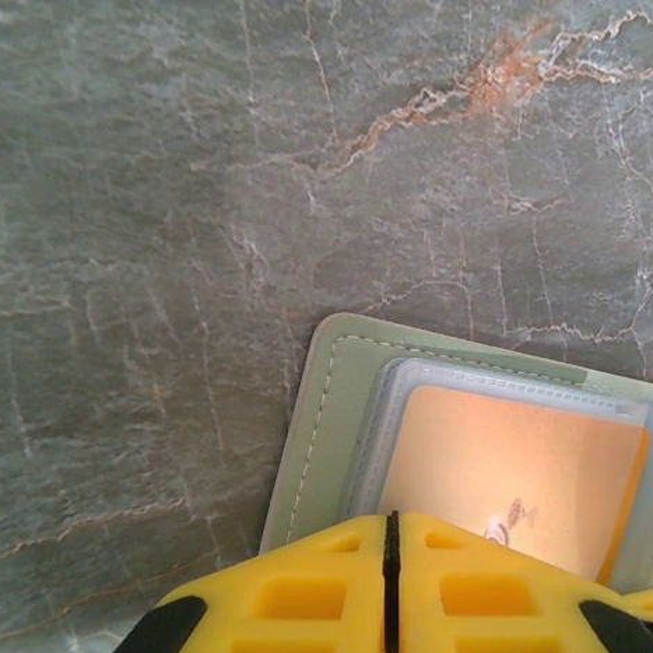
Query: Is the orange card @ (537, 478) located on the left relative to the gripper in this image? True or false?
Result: False
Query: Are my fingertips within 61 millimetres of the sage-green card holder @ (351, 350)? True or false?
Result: True
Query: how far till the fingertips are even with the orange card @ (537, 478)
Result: 17 millimetres
